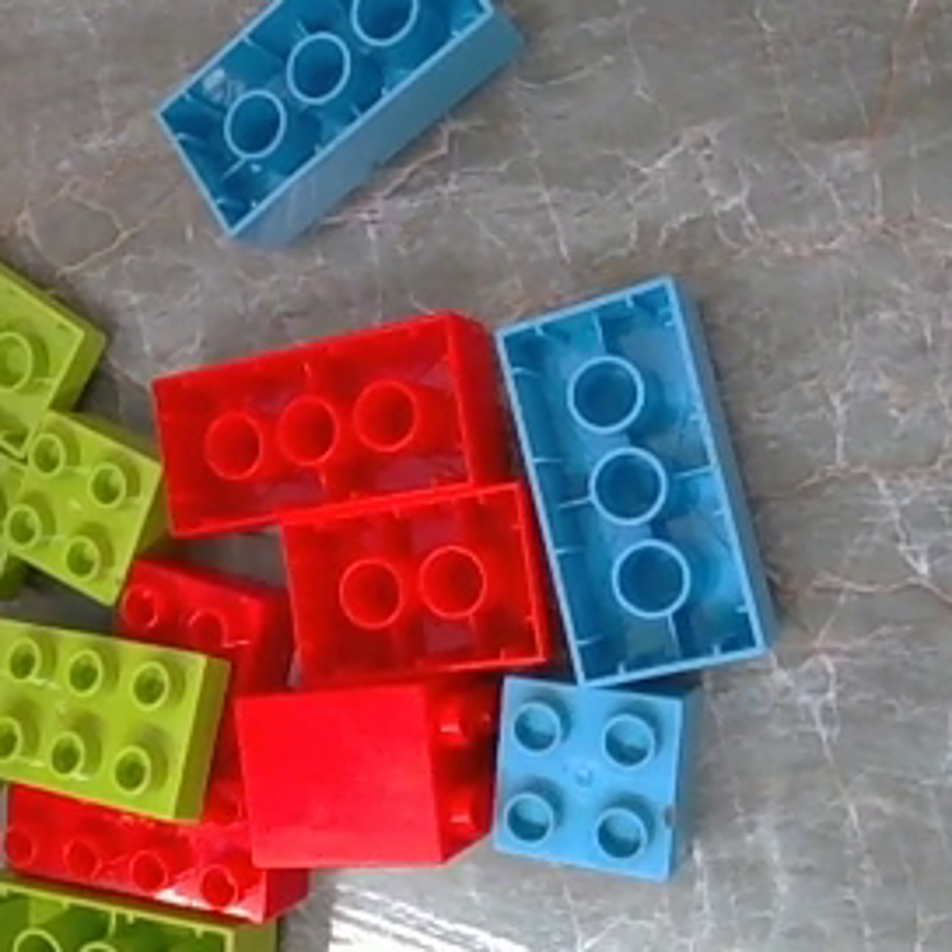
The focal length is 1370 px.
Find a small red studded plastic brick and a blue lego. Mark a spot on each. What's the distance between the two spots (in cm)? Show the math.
Small red studded plastic brick: at (390, 407), depth ≈ 25.5 cm
Blue lego: at (383, 36), depth ≈ 25.5 cm
Difference across the image ≈ 6.9 cm
Depth difference = 25.5 − 25.5 = 0.0 cm
Distance = √(difference across the image² + depth difference²) = √(6.9² + 0.0²) = 6.9 cm
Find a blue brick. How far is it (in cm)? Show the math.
Position in the image: (617, 407)
Edge pixels: (590, 303), (681, 670)
Size in pixels = √((681 − 590)² + (670 − 303)²) = 378 px
True size ≈ 6.4 cm
Depth = focal length × true size / size in pixels = 1370 × 6.4 / 378 = 23.2 cm
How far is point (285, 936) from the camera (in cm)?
28.5
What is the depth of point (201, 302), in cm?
29.2
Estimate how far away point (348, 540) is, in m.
0.256
